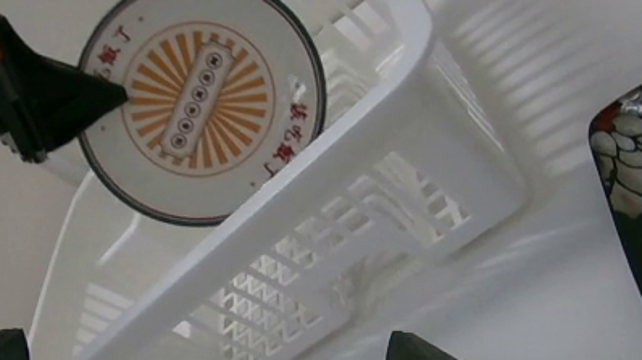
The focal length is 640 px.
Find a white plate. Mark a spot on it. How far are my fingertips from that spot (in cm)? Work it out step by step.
Where the fingertips would meet: at (203, 345), depth ≈ 14.9 cm
White plate: at (216, 65), depth ≈ 49.7 cm
Ahead = object depth - fingertip depth = 49.7 - 14.9 = 34.8 cm
Right of the fingertips ≈ -0.3 cm
Down from the fingertips ≈ -17.5 cm
Straight-line distance = sqrt(ahead^2 + right^2 + down^2) = sqrt(34.8^2 + (-0.3)^2 + (-17.5)^2) = 39.0 cm
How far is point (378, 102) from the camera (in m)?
0.292
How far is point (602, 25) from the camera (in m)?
0.404
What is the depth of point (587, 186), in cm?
35.4
